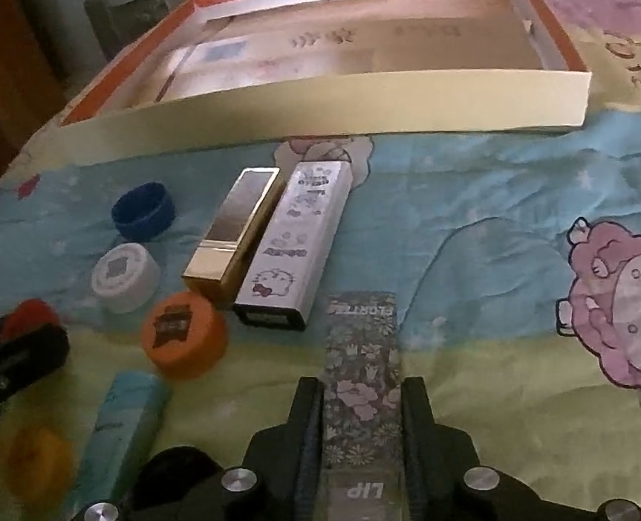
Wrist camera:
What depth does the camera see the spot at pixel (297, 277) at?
15.3 centimetres

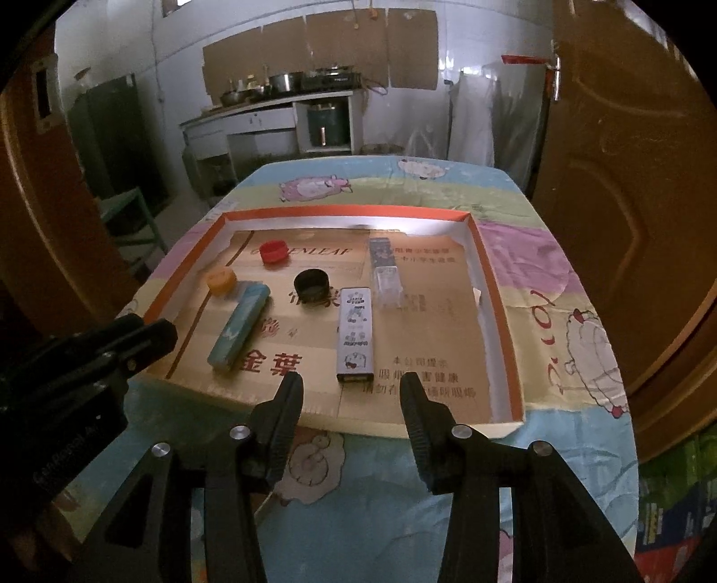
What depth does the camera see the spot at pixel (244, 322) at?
20.9 centimetres

